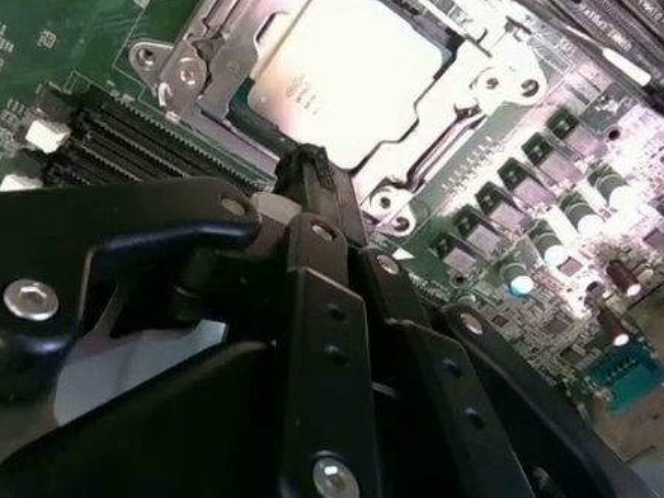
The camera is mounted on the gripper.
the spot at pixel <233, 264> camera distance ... 110mm.
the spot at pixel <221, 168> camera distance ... 185mm.
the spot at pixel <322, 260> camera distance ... 112mm.
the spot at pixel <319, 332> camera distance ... 88mm.
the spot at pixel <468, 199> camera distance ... 198mm.
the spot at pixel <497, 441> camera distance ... 87mm.
